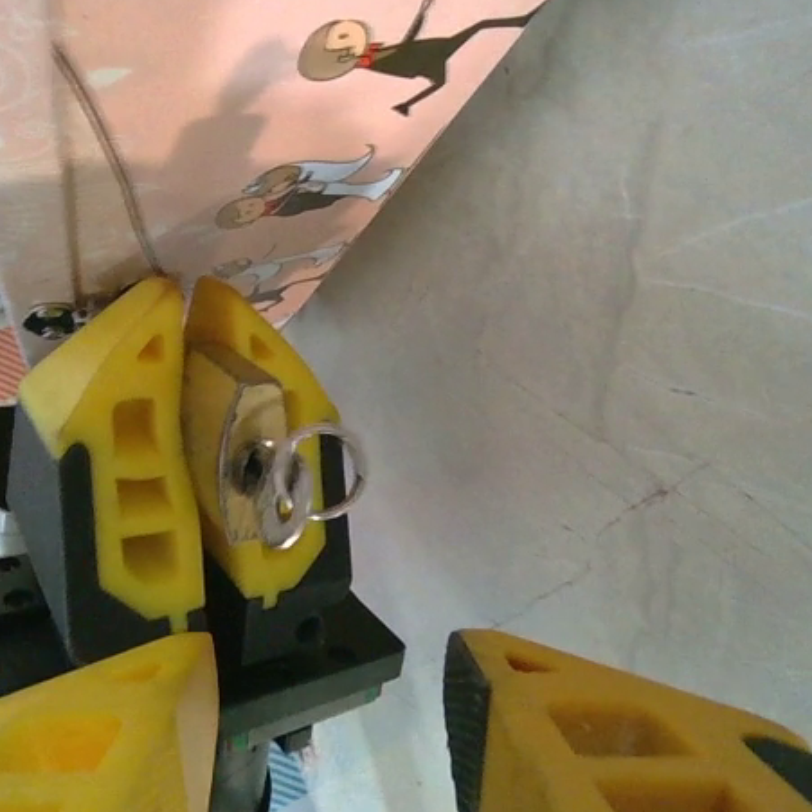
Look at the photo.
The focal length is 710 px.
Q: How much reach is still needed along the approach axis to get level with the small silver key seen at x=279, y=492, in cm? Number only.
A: 3.8
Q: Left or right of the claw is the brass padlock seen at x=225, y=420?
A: left
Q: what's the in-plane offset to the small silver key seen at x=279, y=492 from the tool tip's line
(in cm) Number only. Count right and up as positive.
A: (-0.9, 0.3)
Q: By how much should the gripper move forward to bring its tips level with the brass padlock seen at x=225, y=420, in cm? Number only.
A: 3.7
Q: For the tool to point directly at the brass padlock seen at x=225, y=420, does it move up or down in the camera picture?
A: up
